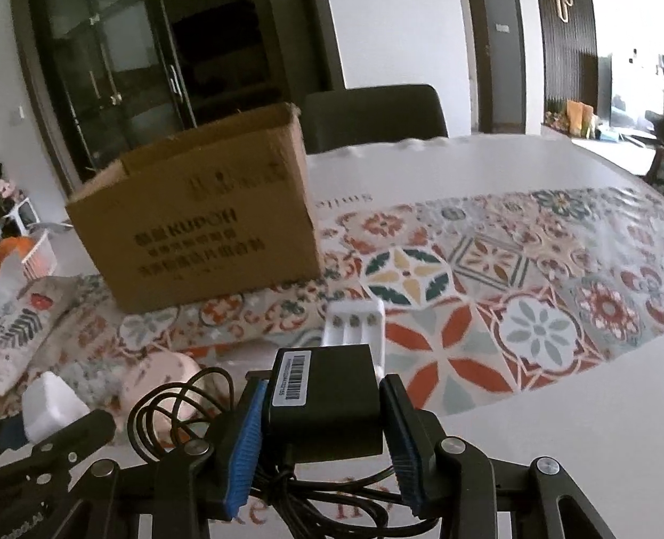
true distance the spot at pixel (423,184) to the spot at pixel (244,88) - 1.382 m
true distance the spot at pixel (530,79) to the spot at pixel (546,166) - 2.461 m
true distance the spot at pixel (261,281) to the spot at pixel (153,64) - 1.534 m
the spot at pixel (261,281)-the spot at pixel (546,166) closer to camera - the spot at pixel (261,281)
